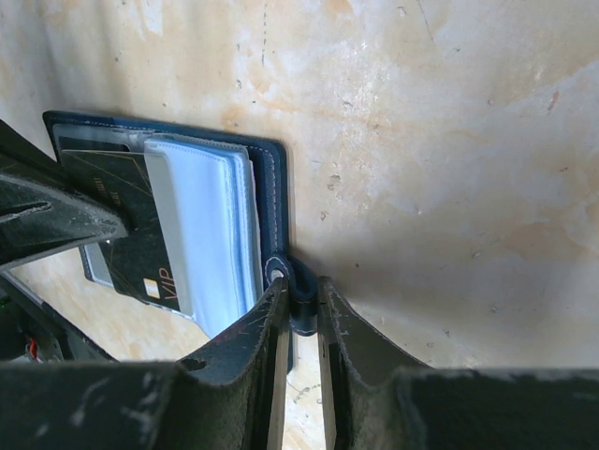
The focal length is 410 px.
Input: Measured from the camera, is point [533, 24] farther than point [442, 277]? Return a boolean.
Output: false
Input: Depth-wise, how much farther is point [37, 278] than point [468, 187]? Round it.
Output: My estimate is 28 centimeters.
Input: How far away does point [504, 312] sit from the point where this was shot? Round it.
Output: I'd estimate 11 centimeters.
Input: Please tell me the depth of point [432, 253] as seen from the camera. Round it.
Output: Approximately 12 centimeters.
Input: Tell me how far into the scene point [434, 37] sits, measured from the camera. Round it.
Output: Around 10 centimeters.
